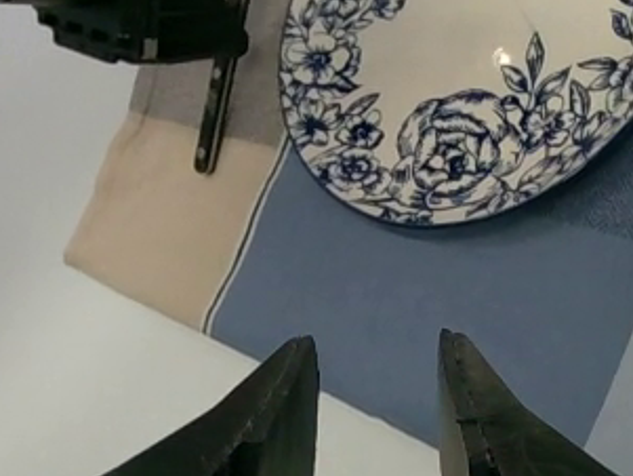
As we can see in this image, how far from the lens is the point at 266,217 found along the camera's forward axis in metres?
0.436

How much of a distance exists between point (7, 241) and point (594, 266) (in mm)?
425

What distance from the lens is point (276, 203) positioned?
1.425 feet

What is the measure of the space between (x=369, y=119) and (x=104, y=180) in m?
0.208

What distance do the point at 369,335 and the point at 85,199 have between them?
0.253m

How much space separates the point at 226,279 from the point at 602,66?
21.9 centimetres

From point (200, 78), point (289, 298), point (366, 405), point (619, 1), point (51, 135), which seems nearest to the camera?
point (619, 1)

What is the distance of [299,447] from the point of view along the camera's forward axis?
126mm

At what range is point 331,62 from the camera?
0.429 meters

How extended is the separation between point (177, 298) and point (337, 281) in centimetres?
11.1

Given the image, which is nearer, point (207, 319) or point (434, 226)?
point (434, 226)

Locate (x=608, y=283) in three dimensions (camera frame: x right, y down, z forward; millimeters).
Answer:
(112, 17, 310)

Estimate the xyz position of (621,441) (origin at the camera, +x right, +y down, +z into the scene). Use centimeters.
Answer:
(11.1, 7.4, 29.2)

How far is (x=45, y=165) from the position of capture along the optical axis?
0.589 m

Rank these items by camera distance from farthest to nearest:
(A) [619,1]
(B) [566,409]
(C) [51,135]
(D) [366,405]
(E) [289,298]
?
(C) [51,135] → (E) [289,298] → (D) [366,405] → (A) [619,1] → (B) [566,409]

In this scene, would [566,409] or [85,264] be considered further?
[85,264]

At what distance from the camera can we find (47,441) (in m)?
0.511

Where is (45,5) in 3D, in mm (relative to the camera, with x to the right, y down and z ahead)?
(-116, -100, 372)

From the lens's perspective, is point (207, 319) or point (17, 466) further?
point (17, 466)

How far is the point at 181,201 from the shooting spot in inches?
19.05

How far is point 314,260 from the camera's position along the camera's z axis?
1.338 feet

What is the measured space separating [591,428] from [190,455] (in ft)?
0.791

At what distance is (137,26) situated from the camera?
38.4 centimetres
